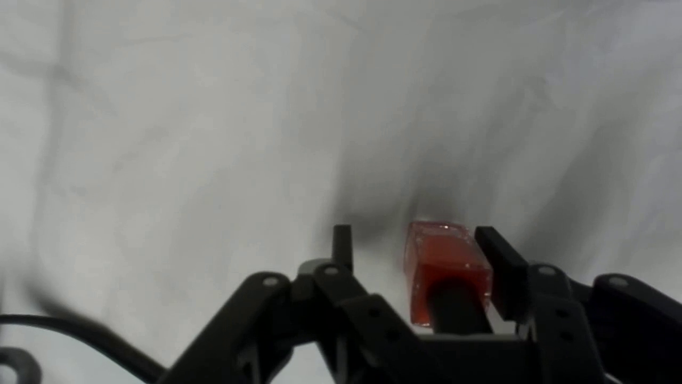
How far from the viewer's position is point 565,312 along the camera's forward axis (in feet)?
0.316

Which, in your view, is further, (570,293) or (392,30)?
(392,30)

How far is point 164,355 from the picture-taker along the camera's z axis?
0.216 m

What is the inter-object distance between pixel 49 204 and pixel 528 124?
0.762 ft

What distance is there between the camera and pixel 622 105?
6.24 inches

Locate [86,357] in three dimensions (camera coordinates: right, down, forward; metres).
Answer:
(-0.147, 0.093, 0.223)

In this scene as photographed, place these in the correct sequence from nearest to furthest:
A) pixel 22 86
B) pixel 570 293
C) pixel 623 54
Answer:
1. pixel 570 293
2. pixel 623 54
3. pixel 22 86

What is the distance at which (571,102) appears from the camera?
16.0 centimetres

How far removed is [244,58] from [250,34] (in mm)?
10

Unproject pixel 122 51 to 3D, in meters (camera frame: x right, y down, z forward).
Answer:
(-0.099, -0.064, 0.175)

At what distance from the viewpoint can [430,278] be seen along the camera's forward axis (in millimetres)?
138

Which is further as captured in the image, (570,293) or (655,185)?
(655,185)

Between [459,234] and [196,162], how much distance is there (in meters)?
0.124

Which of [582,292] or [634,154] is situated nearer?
[582,292]

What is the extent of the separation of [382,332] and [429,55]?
0.387ft

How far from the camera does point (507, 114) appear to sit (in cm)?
16.4

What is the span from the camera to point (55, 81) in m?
0.182

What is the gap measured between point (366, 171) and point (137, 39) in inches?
4.61

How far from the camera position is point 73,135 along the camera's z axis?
0.188 m

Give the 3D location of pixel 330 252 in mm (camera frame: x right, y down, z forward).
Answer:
(-6, 28, 190)

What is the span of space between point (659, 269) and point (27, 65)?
0.301 metres

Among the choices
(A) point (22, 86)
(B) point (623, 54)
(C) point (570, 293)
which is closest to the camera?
(C) point (570, 293)

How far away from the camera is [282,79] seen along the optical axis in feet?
0.562
